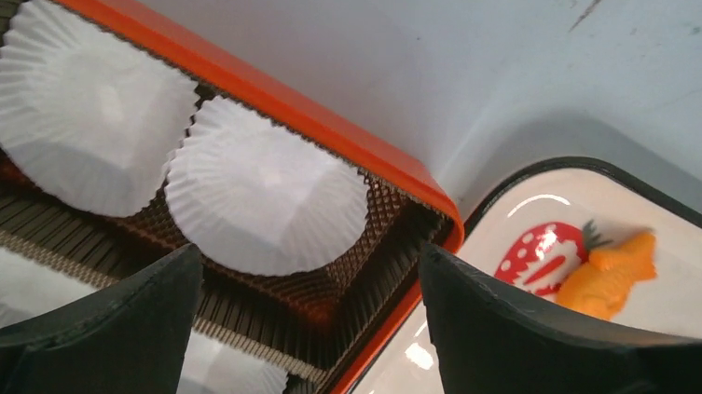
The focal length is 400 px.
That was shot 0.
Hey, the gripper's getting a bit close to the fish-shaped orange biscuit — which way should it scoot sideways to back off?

left

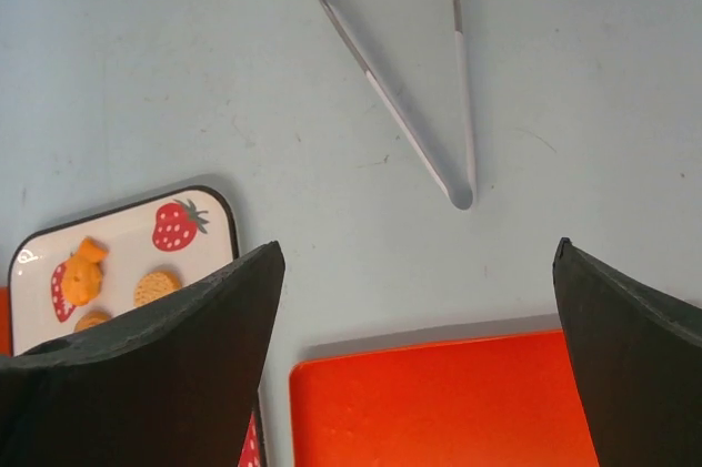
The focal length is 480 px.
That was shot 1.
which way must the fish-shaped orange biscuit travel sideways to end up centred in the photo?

right

